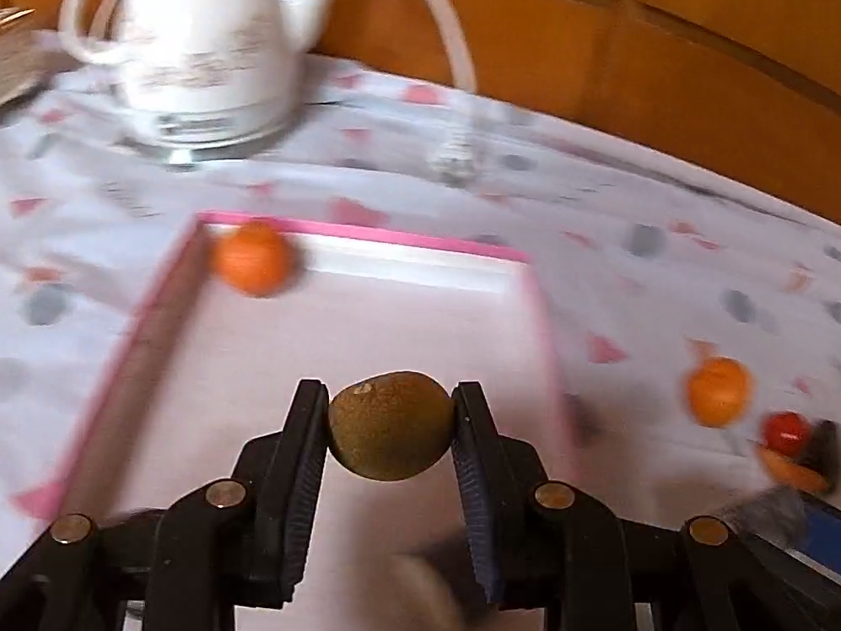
Question: After exchanging the positions of the brown-green round fruit at [388, 423] and the white teapot, would the camera see the white teapot as the nearer of the two?
Answer: yes

Question: To push the white teapot closer to the brown-green round fruit at [388, 423], which way in the camera image should the gripper shove it, right or left?
Answer: right

Question: In Hebrew reading order, which of the small orange fruit at [256, 256] or the brown-green round fruit at [388, 423] would be read last?
Answer: the small orange fruit

Question: Zoomed in at the top of this image and scrolling down, which of the white teapot or the brown-green round fruit at [388, 423] comes into view first?
Answer: the white teapot

Question: Suppose the image is a map with north at the bottom. Is the white teapot north of the small orange fruit at [256, 256]?
Answer: no

